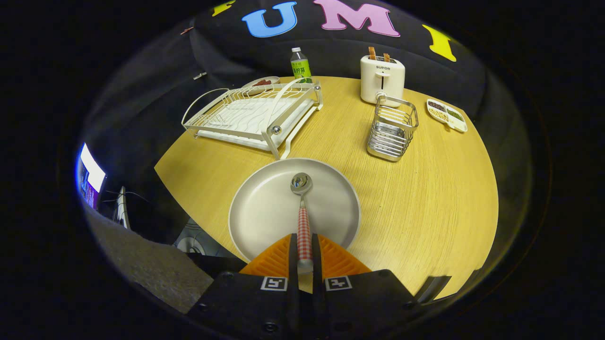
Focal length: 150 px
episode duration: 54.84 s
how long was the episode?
54.84 s
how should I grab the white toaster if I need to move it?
Make sure it's unplugged and cool, then grip it by the sides of the body and keep it upright so the bread stays in the slots.
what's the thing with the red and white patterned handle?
It looks like a spoon with a metal head, held in the gripper.
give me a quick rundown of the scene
A gripper is holding a utensil over a round, pale plate on a light wood table. Behind it are a white dish rack, a metal wire basket, a white toaster with bread in it and a bottle. The backdrop is dark fabric with big colorful letters on it.
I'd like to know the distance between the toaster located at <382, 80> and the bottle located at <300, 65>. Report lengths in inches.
10.7
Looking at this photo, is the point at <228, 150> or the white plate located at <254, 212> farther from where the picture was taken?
point at <228, 150>
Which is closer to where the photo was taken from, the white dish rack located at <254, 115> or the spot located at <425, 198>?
spot located at <425, 198>
